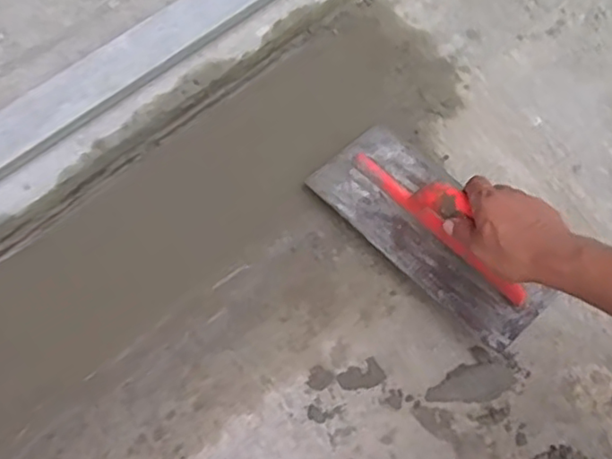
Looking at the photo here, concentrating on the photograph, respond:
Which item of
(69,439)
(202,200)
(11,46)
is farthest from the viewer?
(202,200)

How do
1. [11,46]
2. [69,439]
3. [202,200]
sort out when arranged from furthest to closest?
[202,200] → [11,46] → [69,439]

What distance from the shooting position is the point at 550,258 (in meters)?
0.486

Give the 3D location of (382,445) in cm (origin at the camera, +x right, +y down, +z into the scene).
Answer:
(7.6, 21.4, 61.6)

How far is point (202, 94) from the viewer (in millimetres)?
737

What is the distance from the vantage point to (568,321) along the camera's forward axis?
673mm

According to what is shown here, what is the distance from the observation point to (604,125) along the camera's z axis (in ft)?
2.552

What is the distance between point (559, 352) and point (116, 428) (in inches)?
18.18

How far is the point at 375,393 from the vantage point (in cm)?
63.5

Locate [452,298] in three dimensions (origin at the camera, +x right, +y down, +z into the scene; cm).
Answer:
(14.9, 7.0, 63.0)

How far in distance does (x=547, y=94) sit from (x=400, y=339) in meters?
0.380

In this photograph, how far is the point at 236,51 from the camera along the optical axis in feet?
2.431

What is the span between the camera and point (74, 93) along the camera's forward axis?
25.08 inches

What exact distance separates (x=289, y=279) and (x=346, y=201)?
4.19 inches

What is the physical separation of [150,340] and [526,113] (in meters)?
0.527

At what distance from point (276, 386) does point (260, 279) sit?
0.380 feet

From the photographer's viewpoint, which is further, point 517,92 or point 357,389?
point 517,92

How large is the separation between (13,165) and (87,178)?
0.084 meters

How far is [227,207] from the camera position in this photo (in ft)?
2.441

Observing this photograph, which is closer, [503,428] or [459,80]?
[503,428]

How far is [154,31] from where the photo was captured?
2.231ft

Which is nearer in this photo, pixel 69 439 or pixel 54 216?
pixel 69 439

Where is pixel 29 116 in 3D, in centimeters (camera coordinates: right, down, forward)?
(-27.9, -11.3, 62.6)
